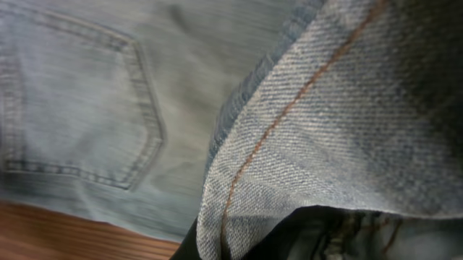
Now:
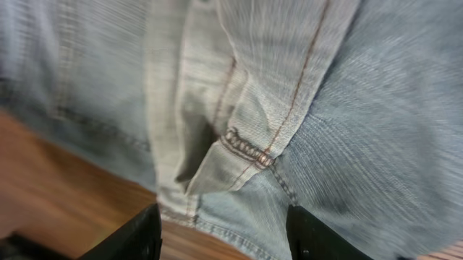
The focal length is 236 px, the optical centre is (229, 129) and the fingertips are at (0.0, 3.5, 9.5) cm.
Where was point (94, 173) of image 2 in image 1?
[22, 214]
